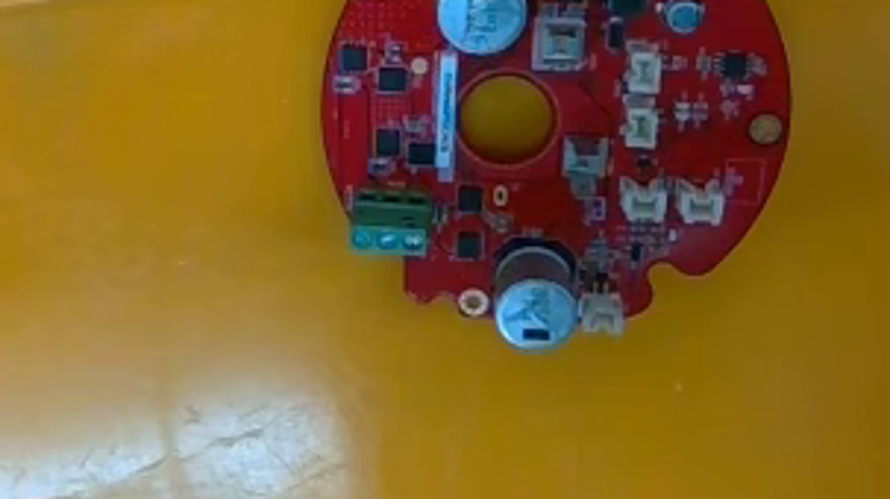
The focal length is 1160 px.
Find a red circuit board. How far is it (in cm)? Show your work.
Location: (724, 104)
Endpoints: (326, 157), (787, 106)
Apparent size = √((787 - 326)² + (157 - 106)²) = 464 px
Physical size ≈ 9.1 cm
Distance from the camera = focal length · physical size / apparent size = 1160 · 9.1 / 464 = 22.8 cm
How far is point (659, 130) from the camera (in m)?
0.23
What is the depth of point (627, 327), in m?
0.26
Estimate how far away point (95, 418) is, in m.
0.27
